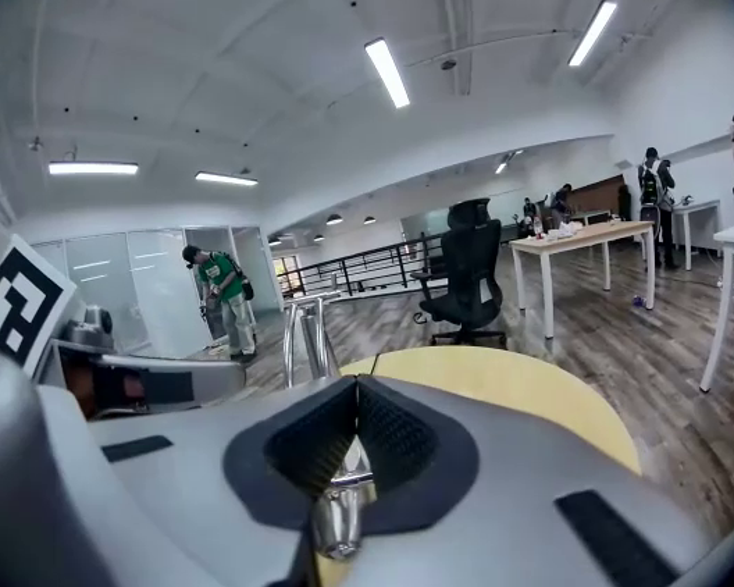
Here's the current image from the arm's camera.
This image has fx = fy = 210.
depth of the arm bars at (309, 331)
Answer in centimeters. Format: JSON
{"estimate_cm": 21}
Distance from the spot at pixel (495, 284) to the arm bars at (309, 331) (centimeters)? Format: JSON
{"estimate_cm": 156}
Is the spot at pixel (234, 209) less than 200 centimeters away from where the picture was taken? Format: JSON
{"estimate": false}
